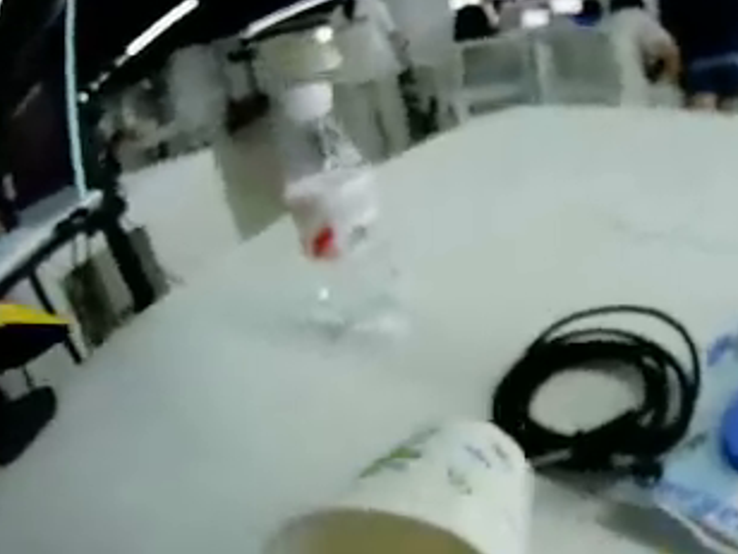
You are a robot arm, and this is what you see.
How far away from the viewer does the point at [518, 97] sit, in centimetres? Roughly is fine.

299 cm

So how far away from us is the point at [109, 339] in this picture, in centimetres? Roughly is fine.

54 cm

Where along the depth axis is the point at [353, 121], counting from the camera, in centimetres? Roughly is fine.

405 cm

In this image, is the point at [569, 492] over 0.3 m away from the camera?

No

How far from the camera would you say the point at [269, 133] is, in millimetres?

5470 mm

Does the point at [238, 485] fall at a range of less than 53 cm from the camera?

Yes

